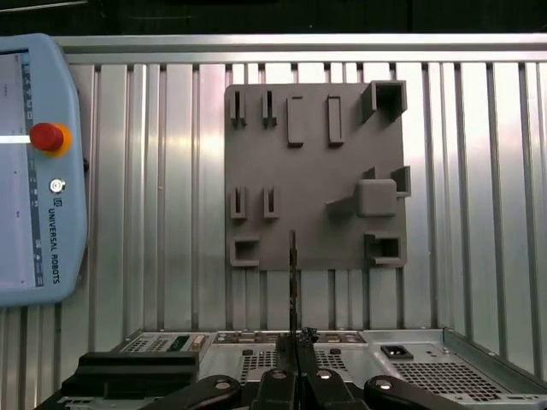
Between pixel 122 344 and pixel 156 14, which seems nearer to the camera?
pixel 122 344

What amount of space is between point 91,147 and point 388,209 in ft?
1.117

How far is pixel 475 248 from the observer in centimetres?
39.5

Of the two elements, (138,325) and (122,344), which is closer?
(122,344)

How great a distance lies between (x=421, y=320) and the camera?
1.280 feet

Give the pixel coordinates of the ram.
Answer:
(292, 272)

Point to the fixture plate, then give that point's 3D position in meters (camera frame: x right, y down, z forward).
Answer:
(308, 184), at (0.042, -0.028, 0.391)

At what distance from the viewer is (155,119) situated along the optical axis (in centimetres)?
40.0

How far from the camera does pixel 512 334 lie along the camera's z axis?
39.1 cm

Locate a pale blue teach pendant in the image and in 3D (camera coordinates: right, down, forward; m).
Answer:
(34, 170), at (-0.258, -0.043, 0.363)

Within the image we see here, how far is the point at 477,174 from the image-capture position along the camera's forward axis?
39.9 centimetres

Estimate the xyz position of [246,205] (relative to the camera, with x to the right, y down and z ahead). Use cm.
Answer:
(-3.0, -0.5, 38.9)

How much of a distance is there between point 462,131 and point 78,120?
1.451ft

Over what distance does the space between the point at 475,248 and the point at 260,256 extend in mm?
253

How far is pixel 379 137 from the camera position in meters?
0.394

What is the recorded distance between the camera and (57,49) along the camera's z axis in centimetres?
37.0

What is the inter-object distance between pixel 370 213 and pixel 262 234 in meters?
0.163

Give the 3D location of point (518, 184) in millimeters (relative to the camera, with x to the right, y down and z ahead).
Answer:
(293, -30, 400)

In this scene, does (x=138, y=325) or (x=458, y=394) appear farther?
(x=138, y=325)

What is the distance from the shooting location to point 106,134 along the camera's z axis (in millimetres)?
398
